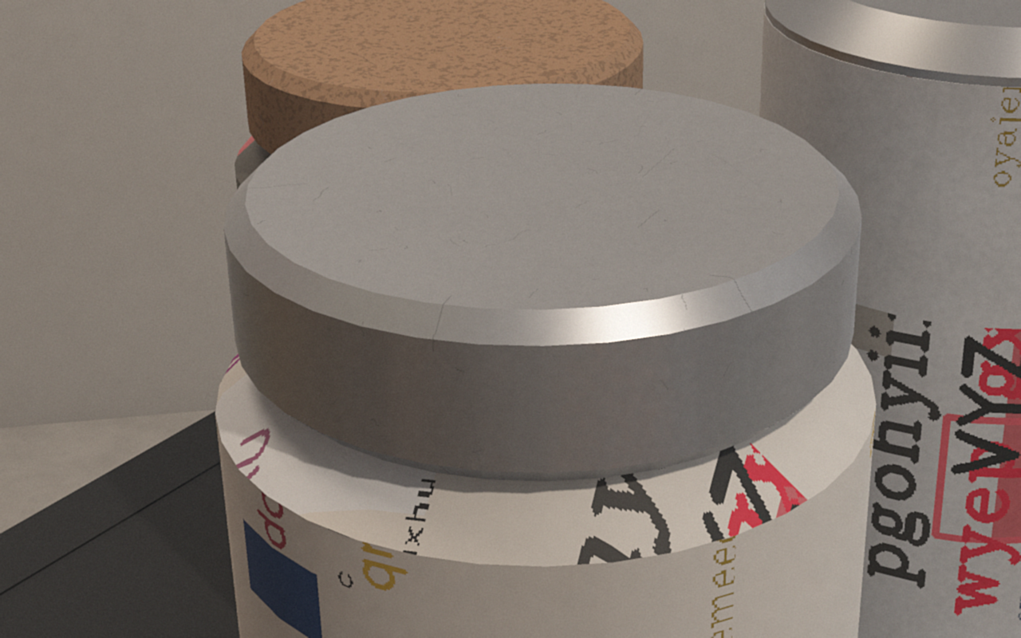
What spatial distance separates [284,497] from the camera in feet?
0.485

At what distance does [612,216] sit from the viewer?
0.489 feet

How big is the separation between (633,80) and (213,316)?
7.972 feet

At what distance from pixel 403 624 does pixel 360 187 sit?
3.8 cm

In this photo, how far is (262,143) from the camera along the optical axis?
26.6 centimetres

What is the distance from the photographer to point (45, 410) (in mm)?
2682

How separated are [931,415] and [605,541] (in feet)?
0.234

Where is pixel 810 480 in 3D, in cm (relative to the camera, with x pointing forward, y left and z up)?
(14.7, -2.5, -1.3)

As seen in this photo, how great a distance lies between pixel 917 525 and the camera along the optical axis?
0.205m

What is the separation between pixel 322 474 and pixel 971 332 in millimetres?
81

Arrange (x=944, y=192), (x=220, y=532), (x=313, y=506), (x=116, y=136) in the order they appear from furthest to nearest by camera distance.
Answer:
(x=116, y=136), (x=220, y=532), (x=944, y=192), (x=313, y=506)

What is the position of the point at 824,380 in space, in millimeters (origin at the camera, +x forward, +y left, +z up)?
(148, -26, -5)

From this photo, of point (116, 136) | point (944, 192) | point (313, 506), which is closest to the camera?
point (313, 506)

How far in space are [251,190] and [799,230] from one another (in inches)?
1.87

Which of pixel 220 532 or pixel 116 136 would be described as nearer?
pixel 220 532

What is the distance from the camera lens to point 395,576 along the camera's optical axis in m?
0.142

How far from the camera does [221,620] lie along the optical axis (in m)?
0.320

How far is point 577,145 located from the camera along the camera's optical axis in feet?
0.538

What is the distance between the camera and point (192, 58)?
247.6cm

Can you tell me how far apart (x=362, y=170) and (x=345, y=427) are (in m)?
0.028

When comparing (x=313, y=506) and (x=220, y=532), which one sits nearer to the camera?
(x=313, y=506)

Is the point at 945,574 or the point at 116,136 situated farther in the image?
the point at 116,136

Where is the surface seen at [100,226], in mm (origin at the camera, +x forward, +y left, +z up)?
(2566, 588, 132)
